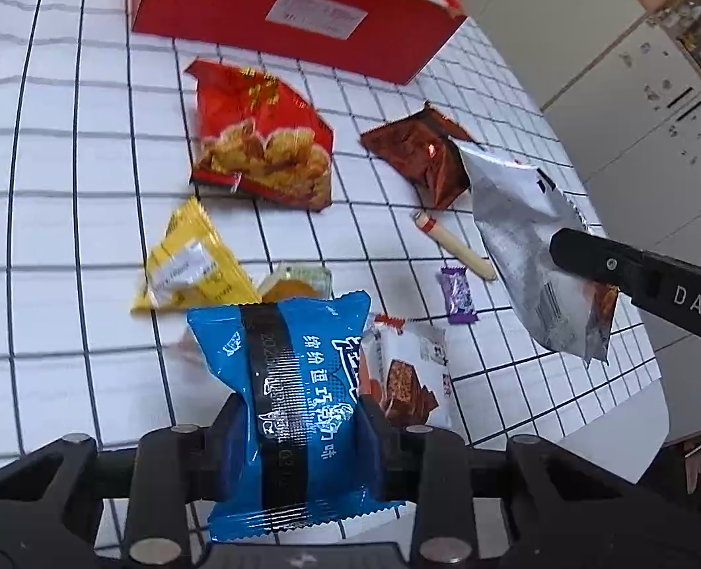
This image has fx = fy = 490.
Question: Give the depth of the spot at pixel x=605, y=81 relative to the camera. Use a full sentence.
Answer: The spot at pixel x=605, y=81 is at a depth of 186.3 cm.

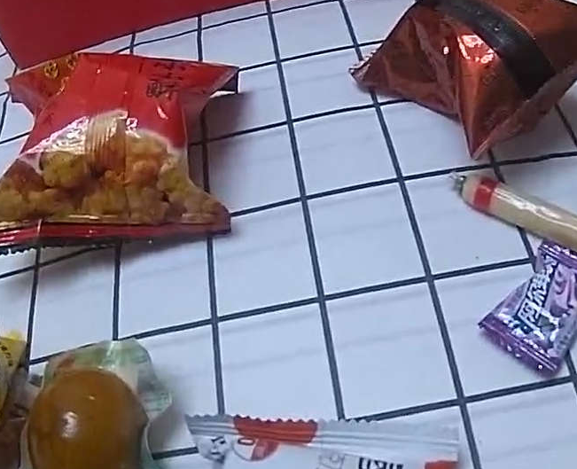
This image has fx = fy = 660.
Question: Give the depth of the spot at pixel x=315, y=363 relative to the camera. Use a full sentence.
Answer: The spot at pixel x=315, y=363 is at a depth of 21.3 cm.

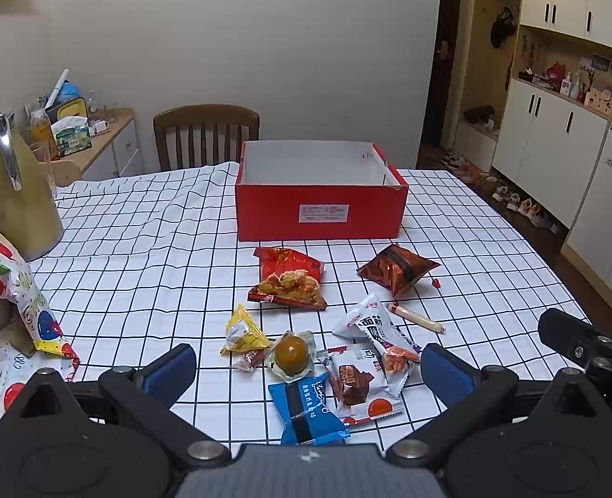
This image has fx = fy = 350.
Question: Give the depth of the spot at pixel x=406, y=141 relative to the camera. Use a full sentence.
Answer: The spot at pixel x=406, y=141 is at a depth of 155.7 cm.

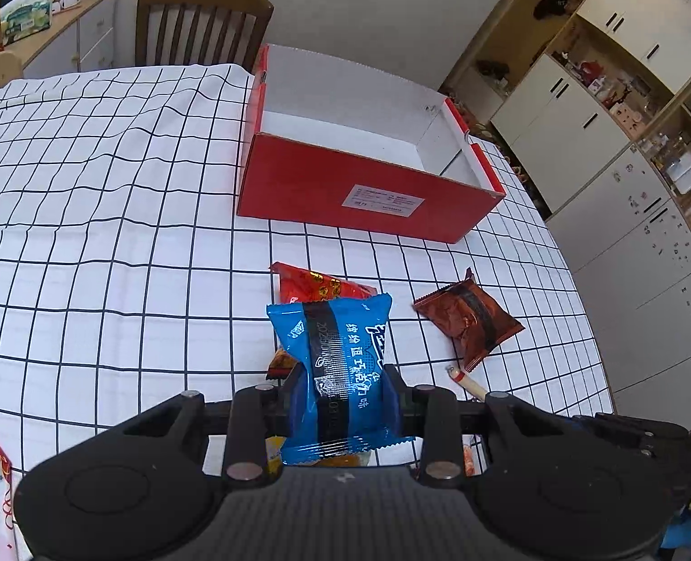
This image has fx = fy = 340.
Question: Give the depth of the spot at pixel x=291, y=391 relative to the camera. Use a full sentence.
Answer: The spot at pixel x=291, y=391 is at a depth of 10.7 cm.

